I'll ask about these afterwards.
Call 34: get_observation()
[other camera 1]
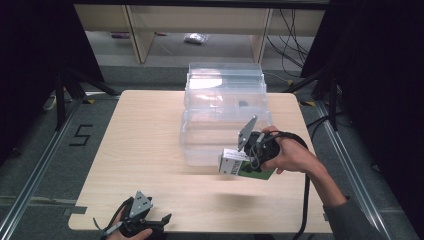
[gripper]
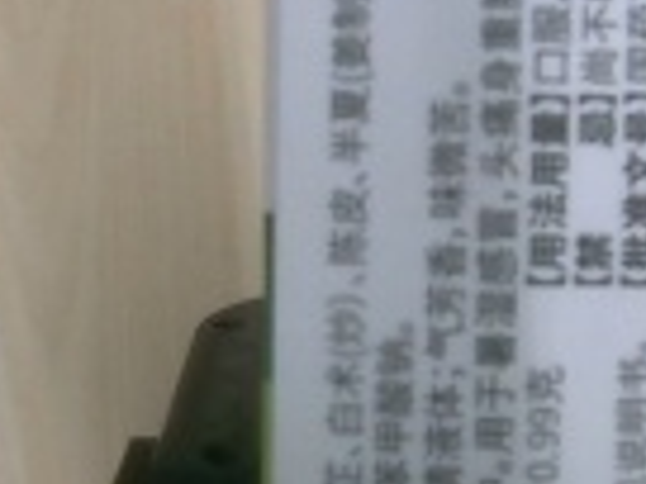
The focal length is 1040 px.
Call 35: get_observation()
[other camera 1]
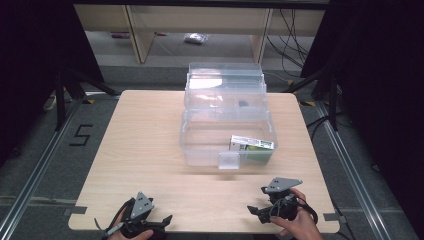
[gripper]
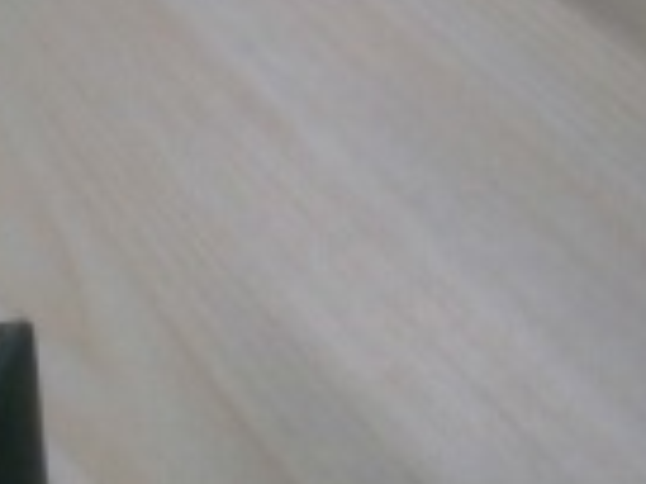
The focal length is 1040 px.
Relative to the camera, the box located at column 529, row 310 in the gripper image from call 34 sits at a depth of 6 centimetres.
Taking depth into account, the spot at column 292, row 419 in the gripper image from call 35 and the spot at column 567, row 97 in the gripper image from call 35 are 7 centimetres apart.
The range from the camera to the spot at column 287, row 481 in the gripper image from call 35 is 14 centimetres.
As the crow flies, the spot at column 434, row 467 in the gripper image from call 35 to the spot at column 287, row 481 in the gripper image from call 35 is 2 centimetres.
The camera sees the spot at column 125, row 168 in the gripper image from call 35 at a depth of 17 centimetres.
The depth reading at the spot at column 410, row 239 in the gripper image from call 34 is 6 centimetres.
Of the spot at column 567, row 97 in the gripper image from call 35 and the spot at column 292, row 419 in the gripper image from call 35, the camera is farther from the spot at column 567, row 97 in the gripper image from call 35.
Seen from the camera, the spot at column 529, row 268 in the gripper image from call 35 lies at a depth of 16 centimetres.
